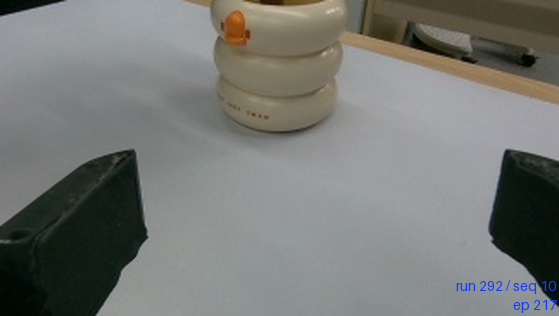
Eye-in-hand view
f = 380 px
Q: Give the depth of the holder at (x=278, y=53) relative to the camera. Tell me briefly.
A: Roughly 25.5 centimetres.
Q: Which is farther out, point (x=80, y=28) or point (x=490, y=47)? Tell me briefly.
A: I'd go with point (x=490, y=47).
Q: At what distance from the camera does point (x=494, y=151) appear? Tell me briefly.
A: Roughly 29.1 centimetres from the viewpoint.
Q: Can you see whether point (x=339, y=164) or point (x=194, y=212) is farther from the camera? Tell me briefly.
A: Point (x=339, y=164) is deeper.
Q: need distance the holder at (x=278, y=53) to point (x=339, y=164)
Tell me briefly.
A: It comes to 9.0 centimetres.
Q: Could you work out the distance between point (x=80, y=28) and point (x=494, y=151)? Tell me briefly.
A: 47.6 centimetres
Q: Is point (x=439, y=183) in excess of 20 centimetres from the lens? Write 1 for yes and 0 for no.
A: 1
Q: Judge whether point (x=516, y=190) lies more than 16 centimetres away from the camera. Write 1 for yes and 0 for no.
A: 0
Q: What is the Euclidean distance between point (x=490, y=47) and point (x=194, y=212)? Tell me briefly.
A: About 219.0 centimetres apart.
